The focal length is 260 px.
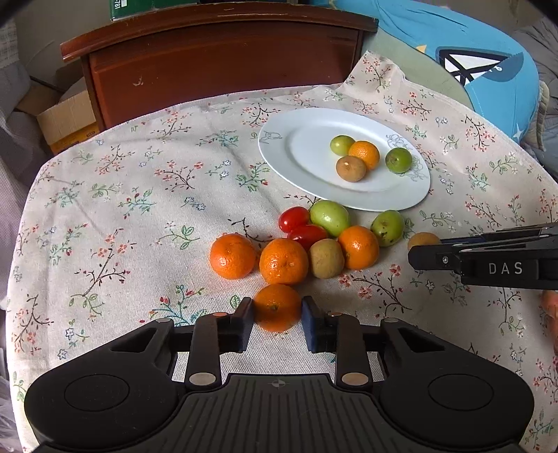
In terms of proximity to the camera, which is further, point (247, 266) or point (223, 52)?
point (223, 52)

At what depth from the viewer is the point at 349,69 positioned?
0.396 metres

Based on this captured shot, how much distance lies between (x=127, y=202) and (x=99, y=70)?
20.0cm

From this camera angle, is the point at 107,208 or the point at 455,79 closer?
the point at 107,208

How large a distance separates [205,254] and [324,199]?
108mm

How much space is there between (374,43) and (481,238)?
0.406 meters

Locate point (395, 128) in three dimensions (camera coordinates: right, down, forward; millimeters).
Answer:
(178, -172, 346)

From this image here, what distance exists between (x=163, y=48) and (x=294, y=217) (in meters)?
0.286

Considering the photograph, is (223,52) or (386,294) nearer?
(386,294)

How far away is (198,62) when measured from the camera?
28.4 centimetres

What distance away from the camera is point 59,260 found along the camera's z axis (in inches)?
6.77

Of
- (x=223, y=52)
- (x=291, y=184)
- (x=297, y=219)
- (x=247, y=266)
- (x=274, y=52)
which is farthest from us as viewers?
(x=274, y=52)

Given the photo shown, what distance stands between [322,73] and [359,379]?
0.467 meters

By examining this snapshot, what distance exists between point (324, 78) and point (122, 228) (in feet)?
1.325

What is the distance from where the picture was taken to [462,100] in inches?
10.18

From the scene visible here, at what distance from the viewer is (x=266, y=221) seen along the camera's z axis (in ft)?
0.707

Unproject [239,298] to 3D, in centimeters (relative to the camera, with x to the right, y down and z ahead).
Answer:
(-2.7, 3.9, 17.1)

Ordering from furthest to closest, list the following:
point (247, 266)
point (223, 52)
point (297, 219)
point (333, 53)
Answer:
1. point (333, 53)
2. point (223, 52)
3. point (297, 219)
4. point (247, 266)

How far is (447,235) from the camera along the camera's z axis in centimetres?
22.1

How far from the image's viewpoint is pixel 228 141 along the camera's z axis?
0.286 metres

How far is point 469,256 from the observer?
10.6 centimetres

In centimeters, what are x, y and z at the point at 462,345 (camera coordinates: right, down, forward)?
(13.9, 8.0, 15.0)

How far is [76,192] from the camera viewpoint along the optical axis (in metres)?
0.226
